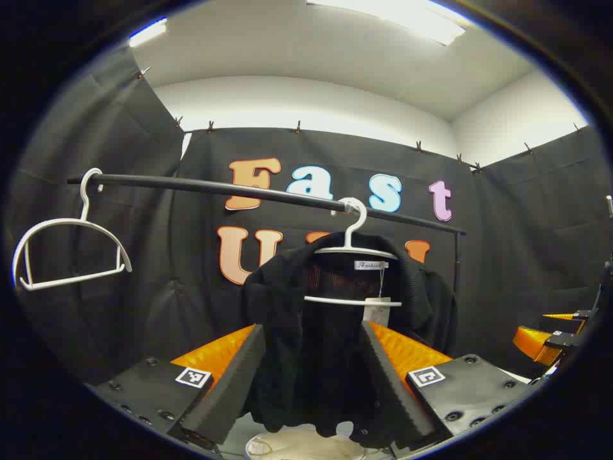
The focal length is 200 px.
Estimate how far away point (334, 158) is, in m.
1.039
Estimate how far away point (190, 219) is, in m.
0.902
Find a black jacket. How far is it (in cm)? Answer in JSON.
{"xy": [288, 385], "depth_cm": 27.5}
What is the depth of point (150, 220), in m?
0.732
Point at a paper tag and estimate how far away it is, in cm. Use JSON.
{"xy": [362, 264], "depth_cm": 31.5}
